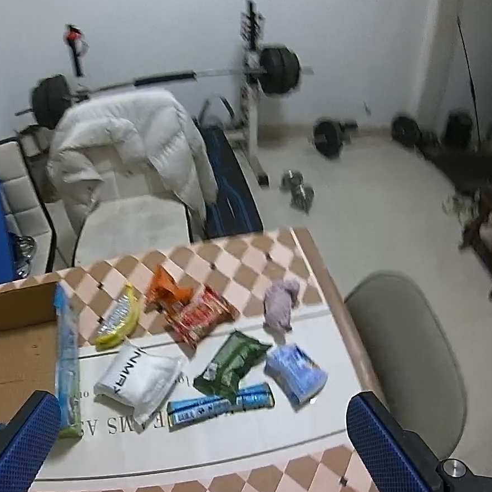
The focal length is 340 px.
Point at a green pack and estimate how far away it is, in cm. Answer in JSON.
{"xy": [231, 365], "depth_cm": 53.7}
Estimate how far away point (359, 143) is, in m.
2.295
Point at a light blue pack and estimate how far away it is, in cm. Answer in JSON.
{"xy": [294, 373], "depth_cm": 52.7}
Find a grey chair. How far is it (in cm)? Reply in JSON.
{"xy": [406, 362], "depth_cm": 49.0}
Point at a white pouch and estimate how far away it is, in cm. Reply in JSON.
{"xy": [139, 375], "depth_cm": 51.8}
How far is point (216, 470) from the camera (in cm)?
47.5
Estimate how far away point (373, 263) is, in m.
1.571
